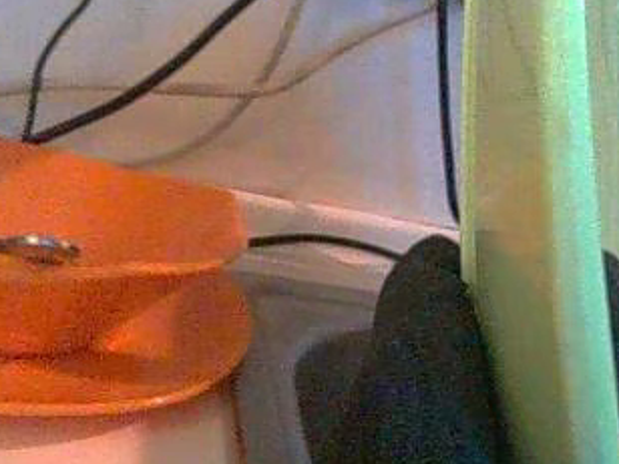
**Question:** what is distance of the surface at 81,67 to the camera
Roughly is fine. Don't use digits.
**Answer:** fifty-three centimetres

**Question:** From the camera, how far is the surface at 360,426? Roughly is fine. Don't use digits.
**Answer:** seven centimetres

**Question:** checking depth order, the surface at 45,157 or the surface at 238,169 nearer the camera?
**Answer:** the surface at 45,157

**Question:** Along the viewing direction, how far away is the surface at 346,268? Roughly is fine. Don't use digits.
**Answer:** fifty-seven centimetres

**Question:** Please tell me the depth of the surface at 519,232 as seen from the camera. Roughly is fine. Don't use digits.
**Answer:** seven centimetres

